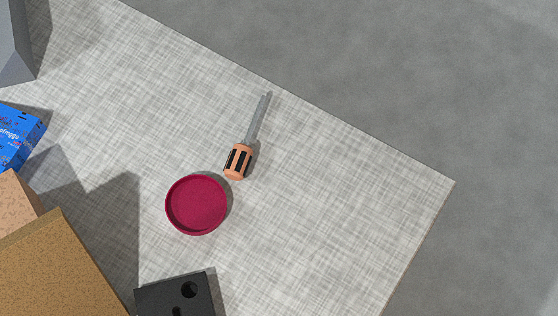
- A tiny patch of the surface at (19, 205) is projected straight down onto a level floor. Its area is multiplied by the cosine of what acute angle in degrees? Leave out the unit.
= 0
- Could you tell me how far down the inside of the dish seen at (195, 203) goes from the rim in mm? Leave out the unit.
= 10
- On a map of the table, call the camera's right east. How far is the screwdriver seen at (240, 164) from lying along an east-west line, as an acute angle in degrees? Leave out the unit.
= 71
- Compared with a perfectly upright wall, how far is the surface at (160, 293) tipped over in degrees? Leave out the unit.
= 90
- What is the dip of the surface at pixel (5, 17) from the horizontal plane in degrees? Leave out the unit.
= 53
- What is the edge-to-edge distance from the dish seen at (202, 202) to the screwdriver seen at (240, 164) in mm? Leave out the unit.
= 12
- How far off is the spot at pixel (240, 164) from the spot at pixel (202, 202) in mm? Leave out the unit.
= 63
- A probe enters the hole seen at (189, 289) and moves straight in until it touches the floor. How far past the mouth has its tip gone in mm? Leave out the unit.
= 19
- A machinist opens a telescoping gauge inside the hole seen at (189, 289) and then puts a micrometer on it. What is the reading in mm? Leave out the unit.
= 19
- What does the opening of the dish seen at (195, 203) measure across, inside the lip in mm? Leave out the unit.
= 69
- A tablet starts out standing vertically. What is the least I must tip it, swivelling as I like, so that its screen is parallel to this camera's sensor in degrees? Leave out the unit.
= 69
